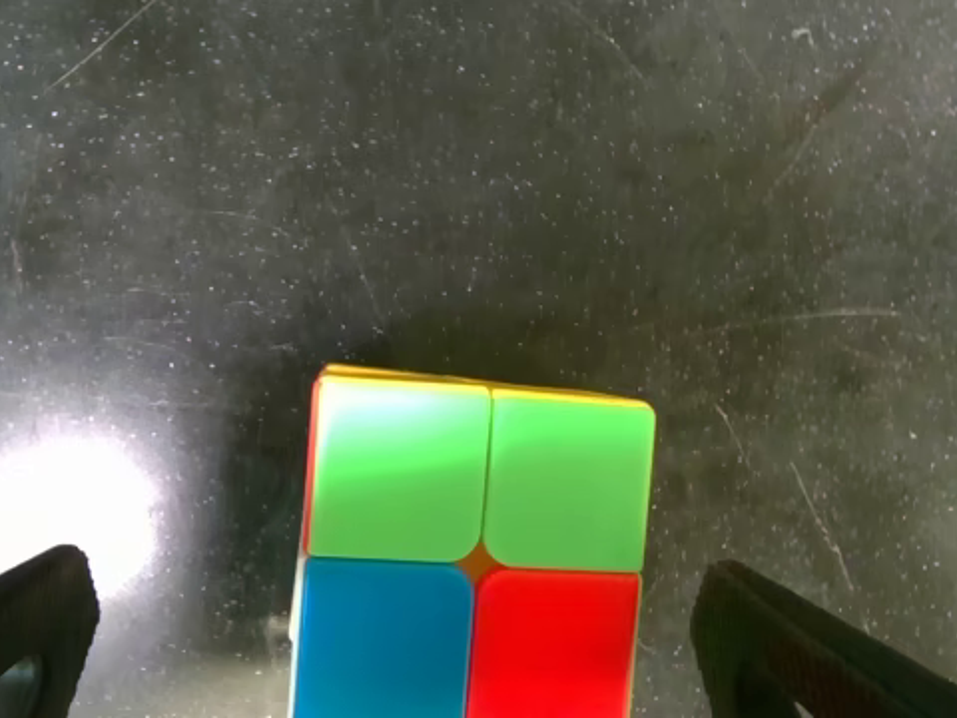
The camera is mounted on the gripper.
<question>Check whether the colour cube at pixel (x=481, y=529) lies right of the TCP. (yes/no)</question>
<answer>Yes.</answer>
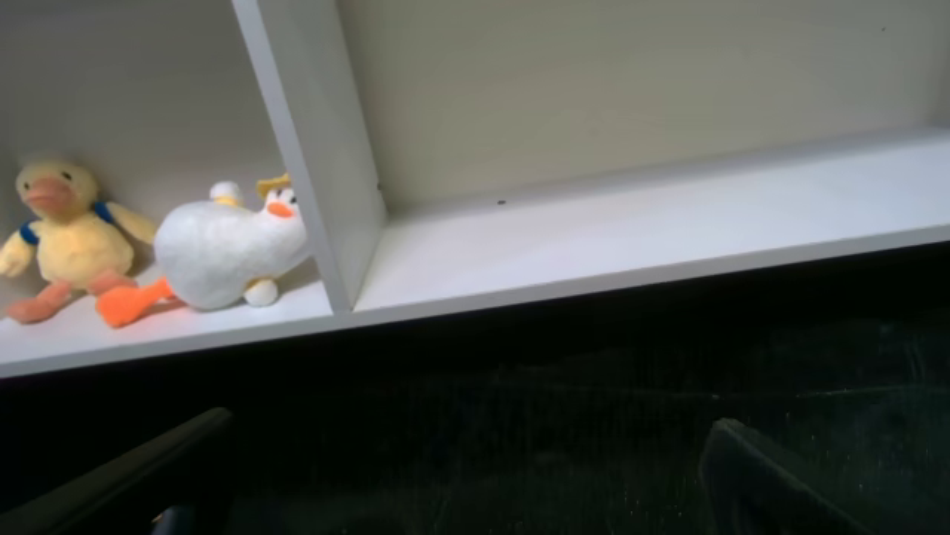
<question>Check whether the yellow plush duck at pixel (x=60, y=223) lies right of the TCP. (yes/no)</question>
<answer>No.</answer>
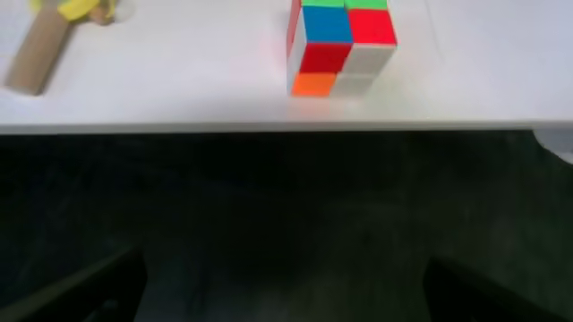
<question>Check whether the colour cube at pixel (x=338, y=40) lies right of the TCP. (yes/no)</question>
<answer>Yes.</answer>
